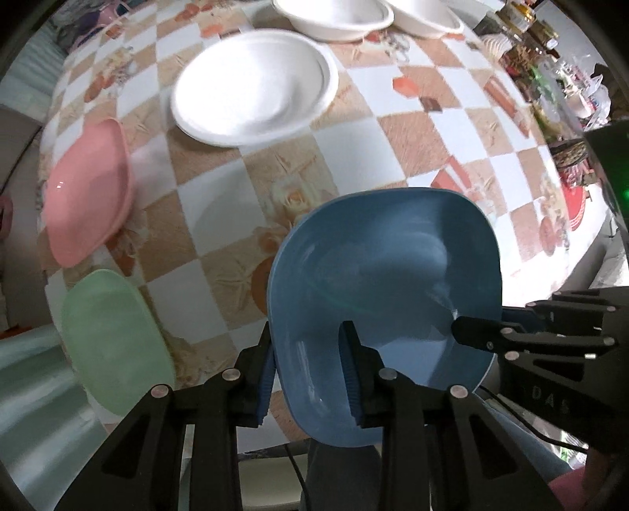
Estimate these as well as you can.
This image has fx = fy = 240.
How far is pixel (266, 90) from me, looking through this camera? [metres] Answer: 0.185 m
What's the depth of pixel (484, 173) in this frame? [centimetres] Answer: 19.9 cm
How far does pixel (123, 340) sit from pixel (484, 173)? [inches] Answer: 16.3 in
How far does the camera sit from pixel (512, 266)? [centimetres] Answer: 20.5 cm
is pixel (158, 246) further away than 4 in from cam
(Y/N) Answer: Y
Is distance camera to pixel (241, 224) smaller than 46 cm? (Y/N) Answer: Y
